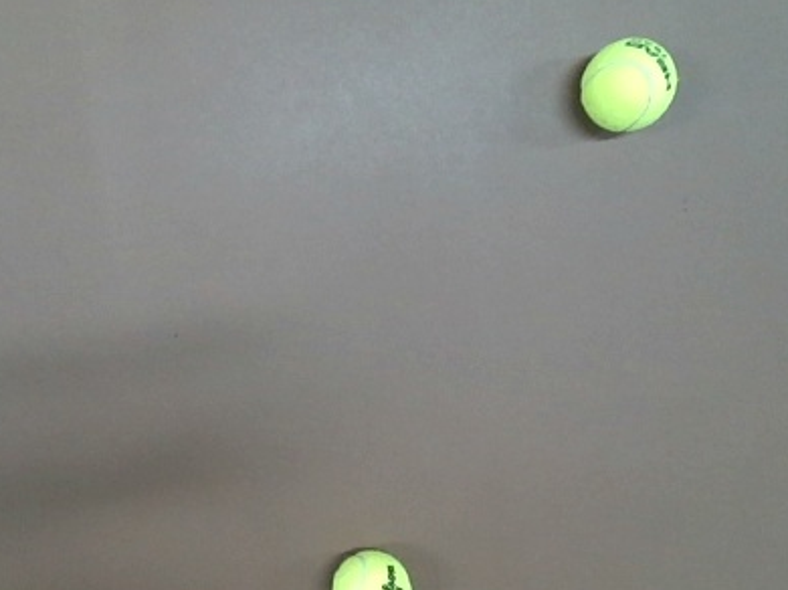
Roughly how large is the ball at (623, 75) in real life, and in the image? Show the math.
Real size ≈ 6.5 cm
Opposite edges: (609, 45), (648, 124)
Size in pixels = √((648 - 609)² + (124 - 45)²) = 88 px
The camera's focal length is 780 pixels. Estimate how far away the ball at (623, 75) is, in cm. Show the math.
Depth = focal length × real size / size in pixels = 780 × 6.5 / 88 = 57.6 cm
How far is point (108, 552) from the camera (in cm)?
69.9
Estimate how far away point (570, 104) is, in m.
0.615
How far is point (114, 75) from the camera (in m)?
0.608
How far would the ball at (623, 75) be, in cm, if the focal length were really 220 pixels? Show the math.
Depth = focal length × real size / size in pixels = 220 × 6.5 / 88 = 16.2 cm
